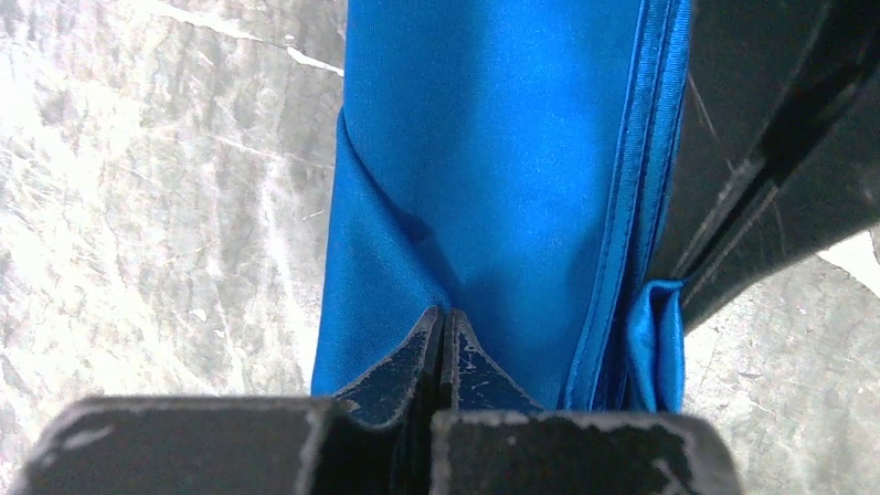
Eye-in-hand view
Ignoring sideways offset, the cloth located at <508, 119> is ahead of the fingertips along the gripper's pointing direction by 0.047m.
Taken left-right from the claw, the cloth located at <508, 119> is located 0.019m right.
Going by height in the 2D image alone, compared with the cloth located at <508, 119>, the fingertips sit lower.
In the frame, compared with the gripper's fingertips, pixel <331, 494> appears lower.
